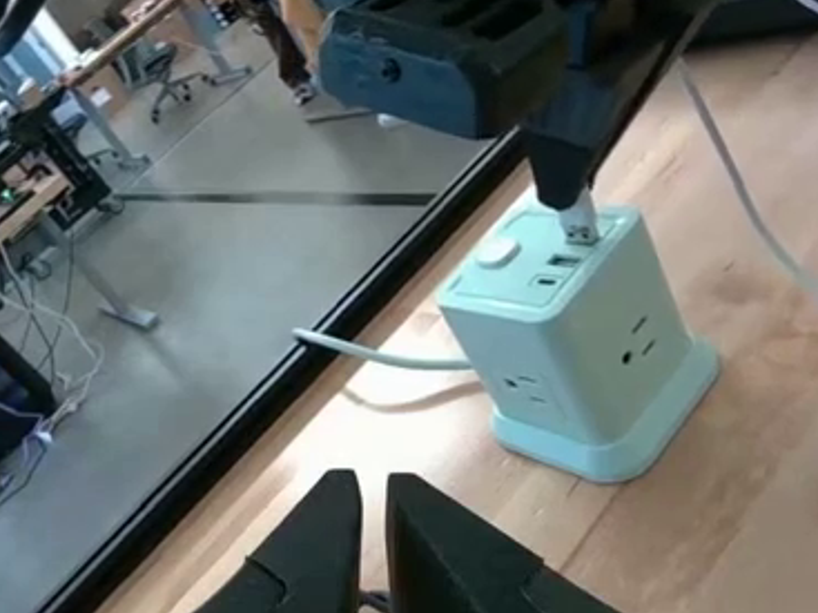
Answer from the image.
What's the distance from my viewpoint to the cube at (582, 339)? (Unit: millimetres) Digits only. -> 263
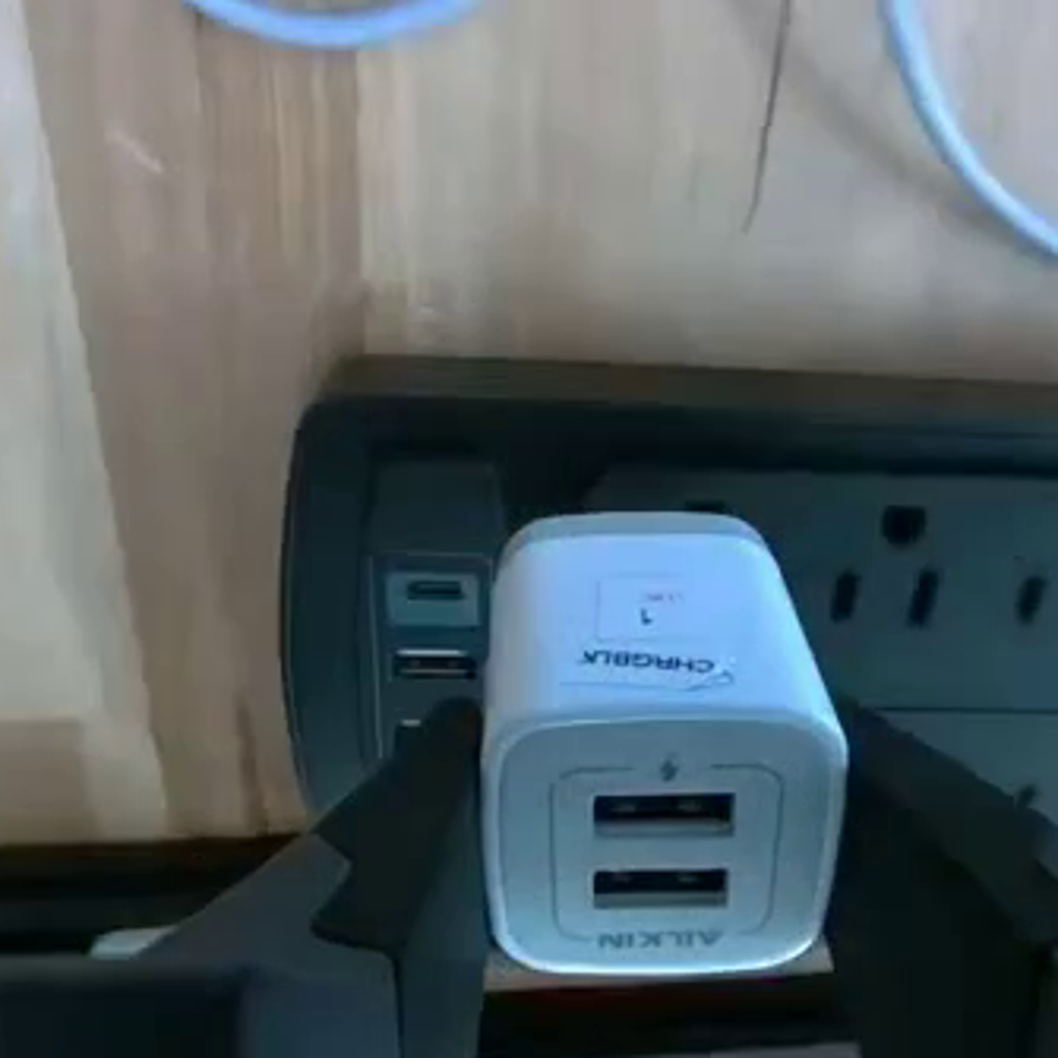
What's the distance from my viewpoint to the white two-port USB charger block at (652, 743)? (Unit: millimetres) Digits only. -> 84
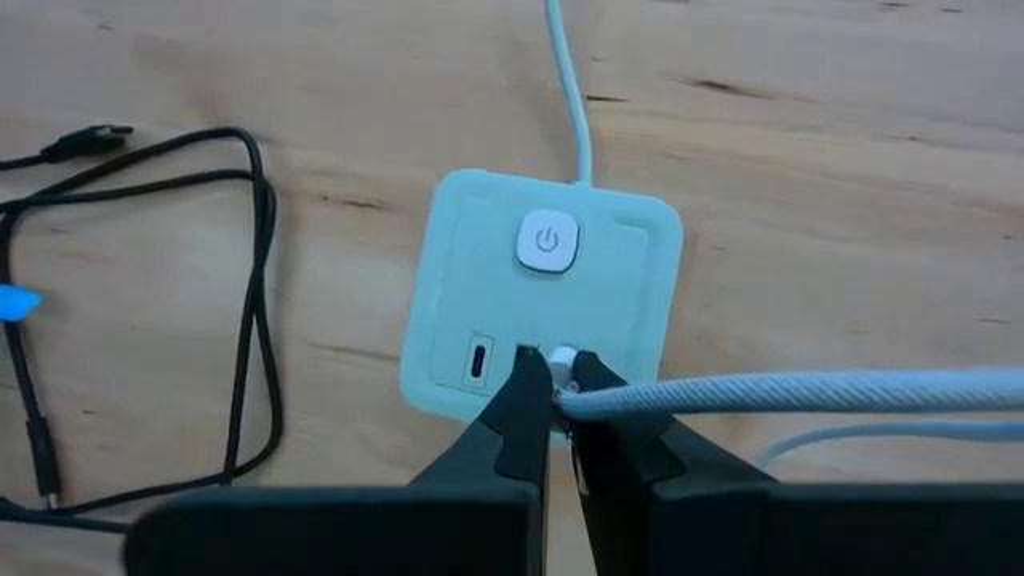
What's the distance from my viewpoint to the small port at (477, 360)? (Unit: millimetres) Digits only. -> 135
